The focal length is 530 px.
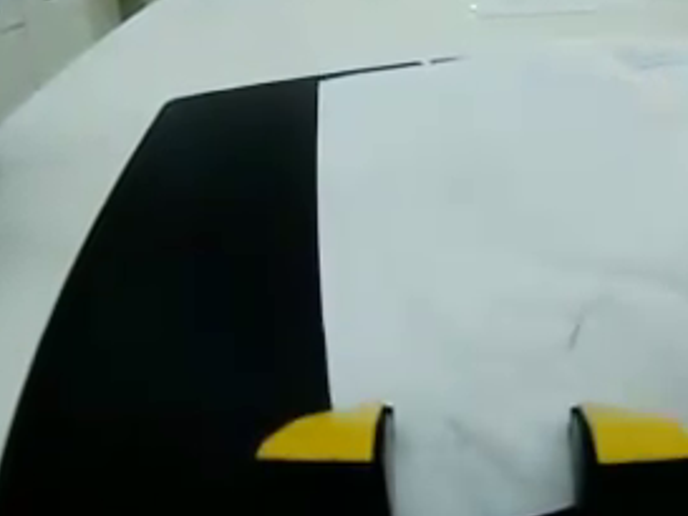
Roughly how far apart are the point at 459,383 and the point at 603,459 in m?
0.055

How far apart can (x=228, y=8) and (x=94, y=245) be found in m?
0.502

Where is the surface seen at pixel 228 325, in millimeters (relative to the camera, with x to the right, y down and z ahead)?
(-38, 23, 170)

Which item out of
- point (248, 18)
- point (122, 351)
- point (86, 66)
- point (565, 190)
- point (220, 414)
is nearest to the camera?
point (220, 414)

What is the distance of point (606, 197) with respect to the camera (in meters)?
0.182

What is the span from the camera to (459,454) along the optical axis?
0.119m

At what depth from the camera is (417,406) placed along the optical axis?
0.437ft

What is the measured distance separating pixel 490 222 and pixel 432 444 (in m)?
0.092

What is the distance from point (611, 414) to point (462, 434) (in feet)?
0.118

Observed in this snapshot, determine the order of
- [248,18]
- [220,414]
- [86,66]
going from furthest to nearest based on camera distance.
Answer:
1. [248,18]
2. [86,66]
3. [220,414]

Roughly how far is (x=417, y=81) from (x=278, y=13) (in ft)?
0.993

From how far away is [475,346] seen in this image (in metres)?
0.144

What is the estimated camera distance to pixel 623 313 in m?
0.138

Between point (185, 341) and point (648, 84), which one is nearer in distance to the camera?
point (185, 341)

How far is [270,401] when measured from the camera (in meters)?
0.144

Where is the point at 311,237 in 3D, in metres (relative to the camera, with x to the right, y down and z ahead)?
(-0.012, -0.007, 0.202)

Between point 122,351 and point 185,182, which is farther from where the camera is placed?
point 185,182

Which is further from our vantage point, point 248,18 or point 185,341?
point 248,18

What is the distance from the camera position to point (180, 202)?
238mm

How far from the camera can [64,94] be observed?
42.3cm

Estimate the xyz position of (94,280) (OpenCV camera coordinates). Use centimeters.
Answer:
(-10.2, 1.3, 20.0)

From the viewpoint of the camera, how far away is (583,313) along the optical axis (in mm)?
143

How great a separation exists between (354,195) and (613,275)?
110mm
